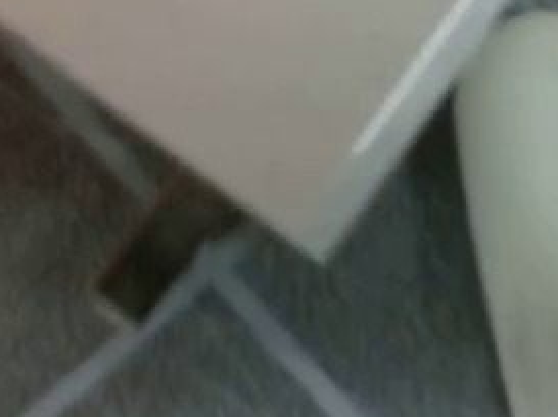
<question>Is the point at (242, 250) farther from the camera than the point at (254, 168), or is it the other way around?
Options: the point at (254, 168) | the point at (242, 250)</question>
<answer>the point at (242, 250)</answer>
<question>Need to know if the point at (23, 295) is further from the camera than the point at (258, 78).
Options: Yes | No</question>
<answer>Yes</answer>
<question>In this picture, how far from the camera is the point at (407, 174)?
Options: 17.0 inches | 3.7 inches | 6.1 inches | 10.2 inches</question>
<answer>6.1 inches</answer>
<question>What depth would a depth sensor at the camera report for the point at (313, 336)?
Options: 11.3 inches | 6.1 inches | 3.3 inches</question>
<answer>6.1 inches</answer>
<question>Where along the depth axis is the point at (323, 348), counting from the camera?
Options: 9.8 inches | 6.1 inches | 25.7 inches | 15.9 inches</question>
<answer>6.1 inches</answer>
